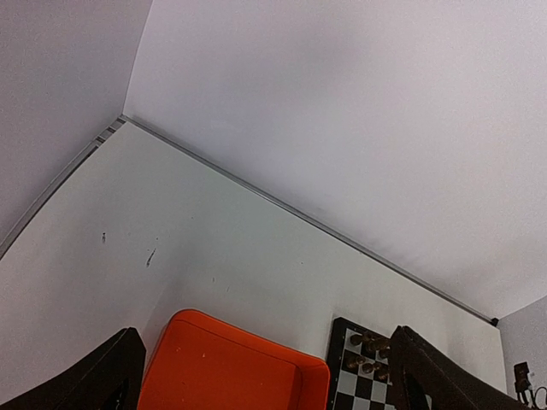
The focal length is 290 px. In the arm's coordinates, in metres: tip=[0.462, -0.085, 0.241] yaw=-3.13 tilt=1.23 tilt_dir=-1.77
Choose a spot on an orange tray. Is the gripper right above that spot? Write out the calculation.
Orange tray: pixel (211, 365)
Spot straight below the gripper: (152, 382)
Offset right in the image ≈ 0.062 m
Offset up in the image ≈ 0.030 m
Image right, in the arm's axes = (cos(yaw), sin(yaw)) = (cos(-3.13), sin(-3.13)) = (-1.000, -0.012)
Image up, in the arm's axes = (-sin(yaw), cos(yaw)) = (0.012, -1.000)
Move = offset right × image right + offset up × image up = 0.062 × (-1.000, -0.012) + 0.030 × (0.012, -1.000) = (-0.062, -0.031) m
Target = tip + move = (0.462, -0.085) + (-0.062, -0.031) = (0.400, -0.116) m
Distance to move = √((-0.062)² + (-0.031)²) = 0.069 m
Lined up (within 0.02 m)? 0.069 ≥ 0.02, so no
